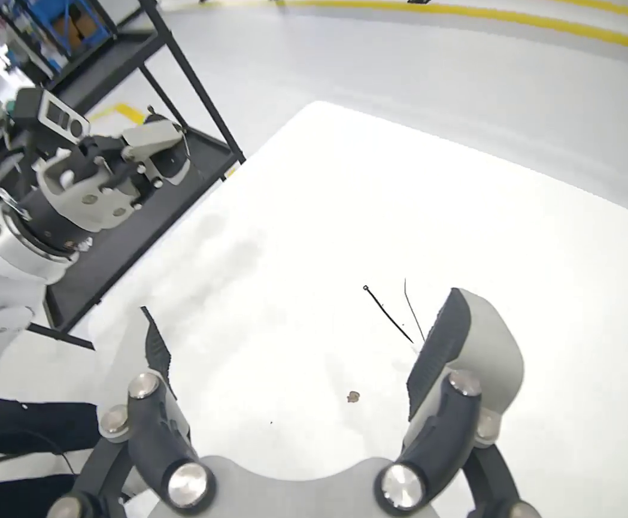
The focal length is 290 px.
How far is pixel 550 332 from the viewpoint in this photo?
0.906ft

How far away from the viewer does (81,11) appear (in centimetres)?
206.3

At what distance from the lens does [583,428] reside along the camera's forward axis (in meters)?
0.232

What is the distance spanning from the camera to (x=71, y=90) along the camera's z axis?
630 mm

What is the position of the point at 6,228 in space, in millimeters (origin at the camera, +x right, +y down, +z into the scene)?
(-260, -26, 225)

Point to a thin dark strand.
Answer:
(411, 303)

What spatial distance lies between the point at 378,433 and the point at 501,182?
33.5cm

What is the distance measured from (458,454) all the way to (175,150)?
29.6 centimetres

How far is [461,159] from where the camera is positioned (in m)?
0.410

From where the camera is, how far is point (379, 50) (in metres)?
1.693

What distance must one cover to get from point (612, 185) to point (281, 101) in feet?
5.146

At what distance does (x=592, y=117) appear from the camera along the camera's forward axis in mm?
1087

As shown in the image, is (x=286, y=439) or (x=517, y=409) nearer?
(x=517, y=409)

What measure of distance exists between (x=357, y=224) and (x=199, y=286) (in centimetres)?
24.7

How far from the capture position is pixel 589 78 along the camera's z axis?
1175 mm

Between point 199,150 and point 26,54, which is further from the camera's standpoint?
point 26,54

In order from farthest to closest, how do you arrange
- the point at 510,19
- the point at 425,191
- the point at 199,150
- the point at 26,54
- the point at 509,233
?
the point at 26,54, the point at 510,19, the point at 199,150, the point at 425,191, the point at 509,233

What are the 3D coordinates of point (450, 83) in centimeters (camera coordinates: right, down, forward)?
(63.5, -81.9, 137.8)
